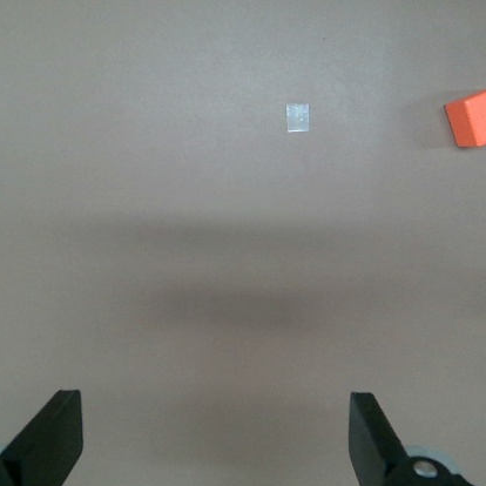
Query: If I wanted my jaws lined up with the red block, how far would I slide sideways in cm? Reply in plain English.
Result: The horizontal offset in the image from the tool tip to the red block is 25.0 cm right.
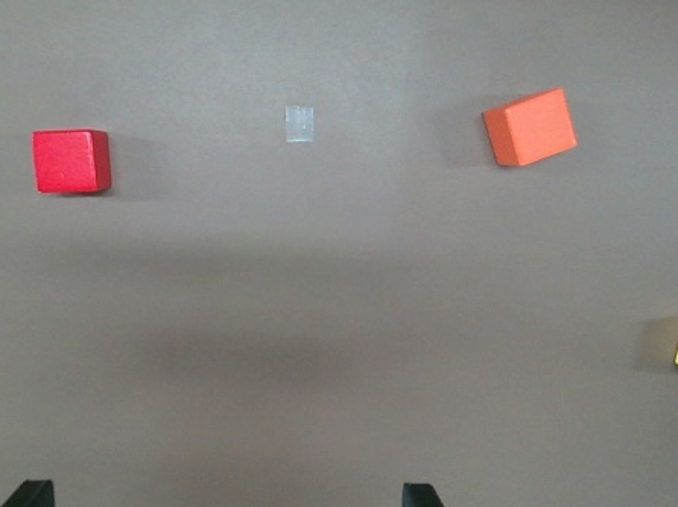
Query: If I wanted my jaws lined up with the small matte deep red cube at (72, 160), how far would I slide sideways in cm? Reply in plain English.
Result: The horizontal offset in the image from the tool tip to the small matte deep red cube at (72, 160) is 14.8 cm left.
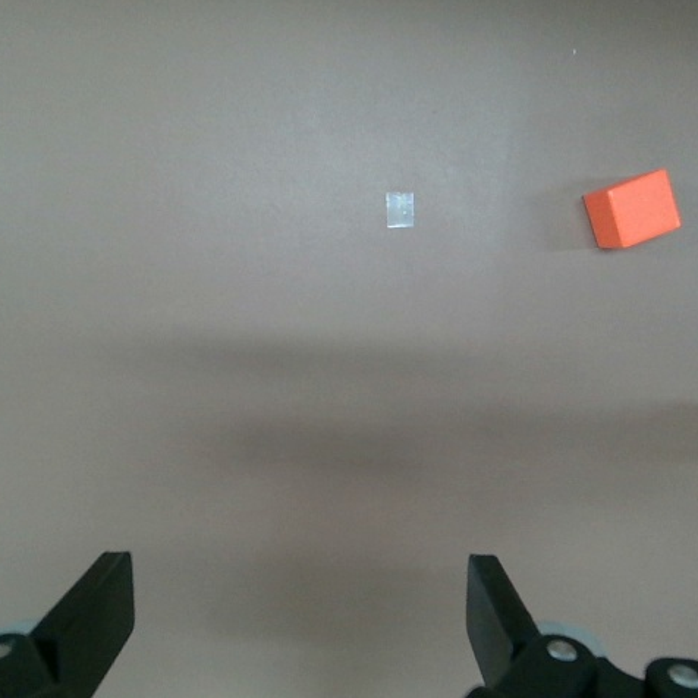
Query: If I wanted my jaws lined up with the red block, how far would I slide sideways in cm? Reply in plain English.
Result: The horizontal offset in the image from the tool tip to the red block is 24.9 cm right.
